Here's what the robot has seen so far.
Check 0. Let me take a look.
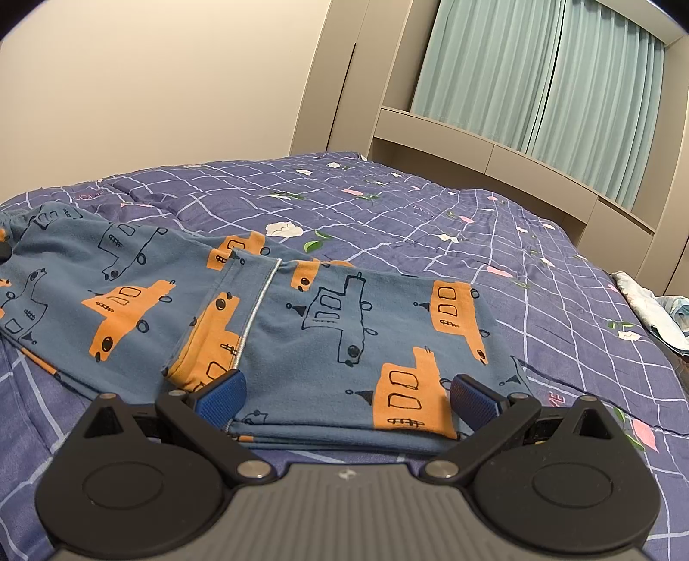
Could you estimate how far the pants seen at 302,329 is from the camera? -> 18 centimetres
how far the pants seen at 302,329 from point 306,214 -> 28 centimetres
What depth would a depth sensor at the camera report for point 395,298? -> 25 centimetres
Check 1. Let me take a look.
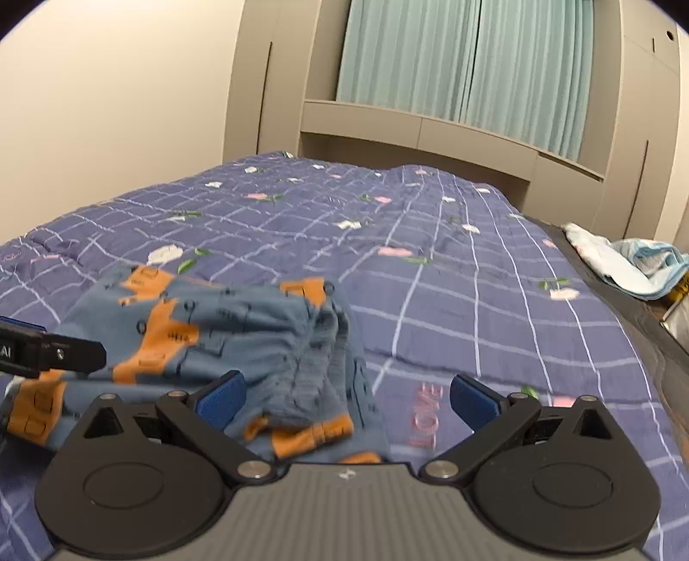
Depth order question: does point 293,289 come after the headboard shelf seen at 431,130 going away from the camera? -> no
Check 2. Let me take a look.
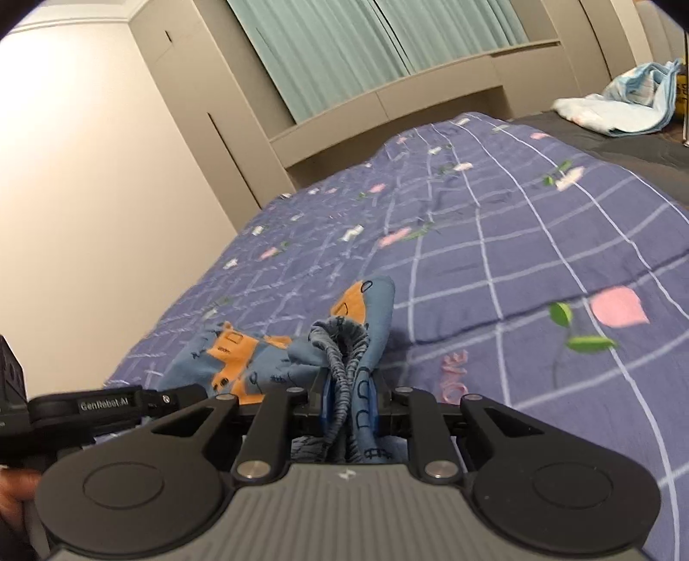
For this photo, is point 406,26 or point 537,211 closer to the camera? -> point 537,211
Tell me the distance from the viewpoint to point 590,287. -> 18 centimetres
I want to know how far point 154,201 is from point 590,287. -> 195 centimetres
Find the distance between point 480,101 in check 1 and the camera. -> 172 centimetres
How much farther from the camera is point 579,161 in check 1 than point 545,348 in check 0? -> 140 centimetres
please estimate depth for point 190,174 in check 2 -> 182 centimetres
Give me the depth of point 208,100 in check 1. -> 154 centimetres
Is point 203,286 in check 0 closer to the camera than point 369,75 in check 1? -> yes
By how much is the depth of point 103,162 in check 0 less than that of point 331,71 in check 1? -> 89 centimetres
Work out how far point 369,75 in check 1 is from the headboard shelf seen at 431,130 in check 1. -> 78 centimetres
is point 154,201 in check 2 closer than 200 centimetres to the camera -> yes
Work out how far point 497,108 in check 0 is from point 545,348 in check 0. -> 219 centimetres
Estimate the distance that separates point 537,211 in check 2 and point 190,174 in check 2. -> 210 centimetres
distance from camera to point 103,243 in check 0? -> 20 centimetres
